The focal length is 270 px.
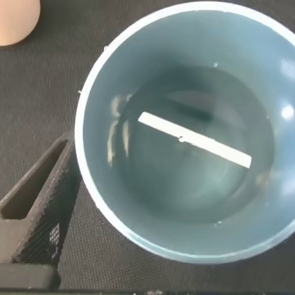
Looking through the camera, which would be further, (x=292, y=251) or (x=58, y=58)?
(x=58, y=58)

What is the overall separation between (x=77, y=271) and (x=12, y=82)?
0.13 metres

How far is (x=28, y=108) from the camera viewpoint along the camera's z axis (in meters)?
0.18

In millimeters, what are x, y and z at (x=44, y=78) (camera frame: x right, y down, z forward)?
(-69, -46, 185)

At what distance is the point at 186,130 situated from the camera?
0.14 m

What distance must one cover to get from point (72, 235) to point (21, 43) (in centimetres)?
13.5

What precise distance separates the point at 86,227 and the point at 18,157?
0.211 ft

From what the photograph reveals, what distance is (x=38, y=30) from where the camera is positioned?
0.621ft

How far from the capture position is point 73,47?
185 millimetres

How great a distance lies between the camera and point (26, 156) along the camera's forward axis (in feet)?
0.59

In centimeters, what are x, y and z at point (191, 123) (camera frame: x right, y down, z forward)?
(2.4, -1.3, 14.4)

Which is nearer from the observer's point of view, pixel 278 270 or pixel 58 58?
pixel 278 270

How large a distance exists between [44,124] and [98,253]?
3.58 inches

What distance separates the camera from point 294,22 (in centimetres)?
17.6

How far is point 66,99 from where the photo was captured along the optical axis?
7.17 inches

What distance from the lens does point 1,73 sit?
0.617 ft

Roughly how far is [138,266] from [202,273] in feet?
0.14

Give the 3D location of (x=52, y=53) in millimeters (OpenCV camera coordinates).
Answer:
(-65, -64, 186)

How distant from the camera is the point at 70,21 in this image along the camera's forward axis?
7.41 inches

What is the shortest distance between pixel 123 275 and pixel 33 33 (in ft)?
0.57
